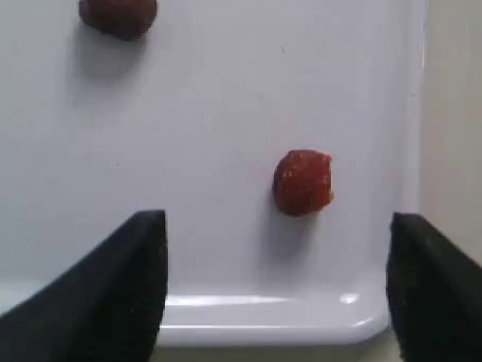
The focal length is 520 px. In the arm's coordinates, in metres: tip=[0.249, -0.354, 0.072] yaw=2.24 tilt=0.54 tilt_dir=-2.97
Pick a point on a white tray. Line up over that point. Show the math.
White tray: pixel (283, 47)
Spot straight below the gripper: (221, 215)
Gap right in the picture ≈ 0.026 m
Gap up in the picture ≈ 0.068 m
Picture right, in the arm's axes = (cos(yaw), sin(yaw)) = (cos(2.24), sin(2.24)) = (-0.620, 0.784)
Picture up, in the arm's axes = (-sin(yaw), cos(yaw)) = (-0.784, -0.620)
Move = gap right × picture right + gap up × picture up = 0.026 × (-0.620, 0.784) + 0.068 × (-0.784, -0.620) = (-0.069, -0.022) m
Target = tip + move = (0.249, -0.354) + (-0.069, -0.022) = (0.180, -0.376) m
Length of the move = √((-0.069)² + (-0.022)²) = 0.072 m
Already lined up (within 0.02 m)? 0.072 ≥ 0.02, so no
